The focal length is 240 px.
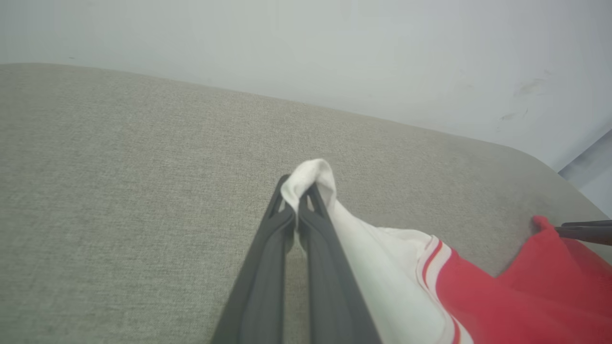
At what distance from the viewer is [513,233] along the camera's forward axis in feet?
0.881

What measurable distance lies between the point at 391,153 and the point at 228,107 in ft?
0.784

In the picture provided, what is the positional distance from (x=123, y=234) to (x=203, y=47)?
43.1 cm

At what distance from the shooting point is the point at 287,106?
373mm

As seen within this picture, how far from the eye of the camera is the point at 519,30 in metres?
0.523

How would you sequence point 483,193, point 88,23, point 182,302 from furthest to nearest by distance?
1. point 88,23
2. point 483,193
3. point 182,302

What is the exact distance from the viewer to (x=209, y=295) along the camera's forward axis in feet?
0.475

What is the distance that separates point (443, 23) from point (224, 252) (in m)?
0.615

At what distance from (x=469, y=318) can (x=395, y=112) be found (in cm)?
54.0

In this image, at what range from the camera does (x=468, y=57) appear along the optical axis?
0.551m

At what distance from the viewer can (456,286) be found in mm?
187

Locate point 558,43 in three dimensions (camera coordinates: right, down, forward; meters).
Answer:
(0.656, -0.311, 0.551)

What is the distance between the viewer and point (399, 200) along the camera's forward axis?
0.258 meters

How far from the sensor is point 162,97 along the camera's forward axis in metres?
0.306

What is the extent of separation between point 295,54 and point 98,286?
1.617ft

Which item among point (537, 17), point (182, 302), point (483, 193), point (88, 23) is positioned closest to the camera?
point (182, 302)

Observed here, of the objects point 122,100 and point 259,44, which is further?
point 259,44

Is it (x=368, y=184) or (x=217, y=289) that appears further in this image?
(x=368, y=184)

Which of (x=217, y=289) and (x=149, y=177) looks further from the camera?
(x=149, y=177)

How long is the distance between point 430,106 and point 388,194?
1.603 ft

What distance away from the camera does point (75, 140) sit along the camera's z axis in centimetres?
20.7

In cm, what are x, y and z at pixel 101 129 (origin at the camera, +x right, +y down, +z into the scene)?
(-20.0, -3.4, 22.5)

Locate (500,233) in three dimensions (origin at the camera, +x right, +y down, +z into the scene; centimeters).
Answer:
(23.0, 8.1, 26.3)
